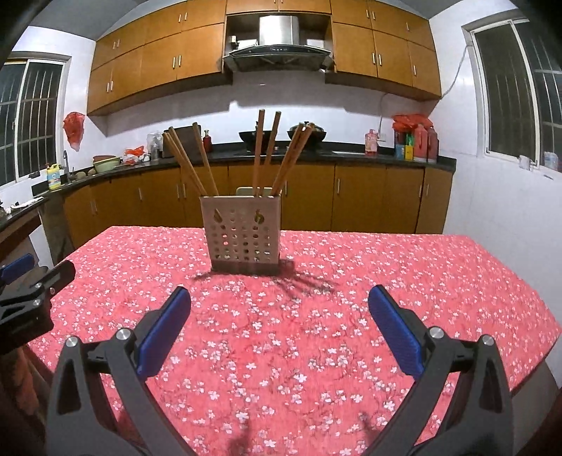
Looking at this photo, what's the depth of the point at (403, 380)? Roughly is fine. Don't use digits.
one hundred sixty-nine millimetres
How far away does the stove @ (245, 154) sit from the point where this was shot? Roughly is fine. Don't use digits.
one thousand five hundred thirty-eight millimetres
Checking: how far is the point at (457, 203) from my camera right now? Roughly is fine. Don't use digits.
one thousand four hundred twenty-eight millimetres
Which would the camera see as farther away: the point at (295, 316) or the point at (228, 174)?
the point at (228, 174)
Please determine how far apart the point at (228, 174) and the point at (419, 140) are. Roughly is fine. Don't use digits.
one thousand six hundred seventy millimetres
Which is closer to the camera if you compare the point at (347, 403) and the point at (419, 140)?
the point at (347, 403)
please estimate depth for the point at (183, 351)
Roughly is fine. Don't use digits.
two hundred fourteen millimetres
